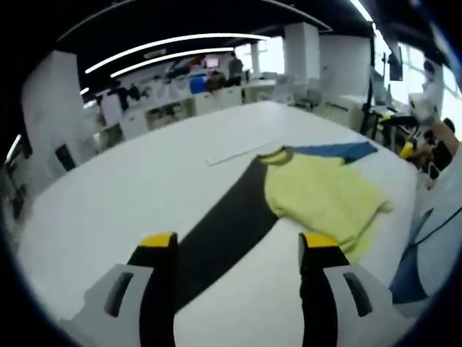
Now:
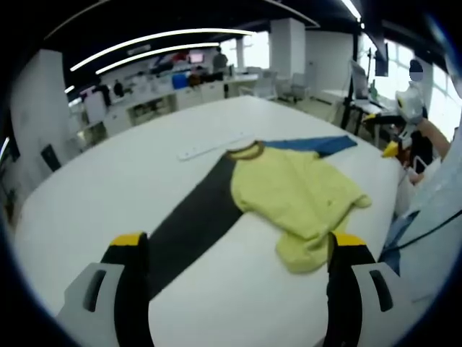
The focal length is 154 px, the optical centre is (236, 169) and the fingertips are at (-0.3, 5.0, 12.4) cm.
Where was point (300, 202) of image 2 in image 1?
[331, 207]
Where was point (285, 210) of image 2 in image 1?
[318, 215]
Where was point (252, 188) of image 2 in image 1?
[286, 193]
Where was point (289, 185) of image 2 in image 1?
[319, 190]
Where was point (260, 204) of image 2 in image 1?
[294, 210]
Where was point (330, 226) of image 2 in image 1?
[359, 231]
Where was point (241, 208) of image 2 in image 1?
[276, 213]
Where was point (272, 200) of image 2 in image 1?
[306, 205]
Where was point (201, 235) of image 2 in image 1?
[236, 240]
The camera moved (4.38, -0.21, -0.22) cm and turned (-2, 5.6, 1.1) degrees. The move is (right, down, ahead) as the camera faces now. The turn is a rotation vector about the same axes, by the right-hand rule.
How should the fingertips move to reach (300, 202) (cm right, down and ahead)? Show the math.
In image 1: (331, 207)
Lens distortion: too large to triangulate
Estimated depth ≈ 30.3 cm
Right of the camera ≈ 13.7 cm
Down from the camera ≈ 7.0 cm
Offset = (right, down, depth) - fingertips = (13.7, 7.0, 30.3) - (-0.3, 5.0, 12.4) = (14.0, 2.0, 17.9) cm
Between the fingers? no
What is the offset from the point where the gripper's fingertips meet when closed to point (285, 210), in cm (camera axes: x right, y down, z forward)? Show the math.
In image 1: (318, 215)
Lens distortion: too large to triangulate
Estimated depth ≈ 29.2 cm
Right of the camera ≈ 9.9 cm
Down from the camera ≈ 8.3 cm
Offset = (right, down, depth) - fingertips = (9.9, 8.3, 29.2) - (-0.3, 5.0, 12.4) = (10.2, 3.3, 16.8) cm
Between the fingers? no
